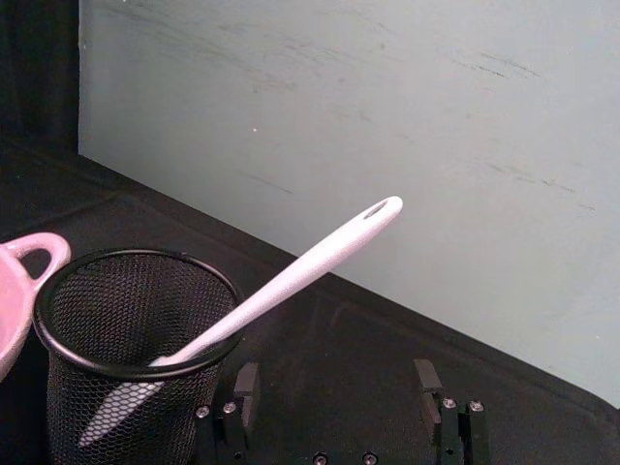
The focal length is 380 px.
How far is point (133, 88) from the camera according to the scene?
0.783 metres

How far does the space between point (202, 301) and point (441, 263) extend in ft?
1.924

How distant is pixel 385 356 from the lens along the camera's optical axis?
1.141 feet

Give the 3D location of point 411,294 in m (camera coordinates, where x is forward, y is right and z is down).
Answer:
(0.759, 0.202, 0.122)

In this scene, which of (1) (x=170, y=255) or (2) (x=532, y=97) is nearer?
(1) (x=170, y=255)

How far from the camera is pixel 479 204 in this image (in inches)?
25.86

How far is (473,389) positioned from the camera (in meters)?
0.343

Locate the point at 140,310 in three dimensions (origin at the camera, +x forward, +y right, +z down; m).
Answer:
(0.216, -0.096, 0.044)

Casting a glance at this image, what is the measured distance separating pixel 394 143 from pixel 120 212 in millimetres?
454

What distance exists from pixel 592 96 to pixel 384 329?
0.485m

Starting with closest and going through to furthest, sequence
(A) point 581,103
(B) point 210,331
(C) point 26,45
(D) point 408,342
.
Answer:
(B) point 210,331
(D) point 408,342
(A) point 581,103
(C) point 26,45

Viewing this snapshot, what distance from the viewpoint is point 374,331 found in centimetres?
37.0

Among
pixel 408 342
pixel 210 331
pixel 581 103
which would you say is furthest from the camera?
pixel 581 103

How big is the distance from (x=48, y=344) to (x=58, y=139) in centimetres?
85.0

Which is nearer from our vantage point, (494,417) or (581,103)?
(494,417)

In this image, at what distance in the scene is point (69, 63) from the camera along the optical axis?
0.758 m

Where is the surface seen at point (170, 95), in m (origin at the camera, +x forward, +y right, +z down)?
(0.761, -0.278, -0.276)

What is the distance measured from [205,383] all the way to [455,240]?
24.03 inches

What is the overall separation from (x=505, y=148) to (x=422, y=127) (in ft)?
0.444

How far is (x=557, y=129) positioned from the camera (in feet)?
1.909

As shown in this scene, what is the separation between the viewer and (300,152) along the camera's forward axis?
72.2 cm

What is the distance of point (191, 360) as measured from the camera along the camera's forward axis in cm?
15.0
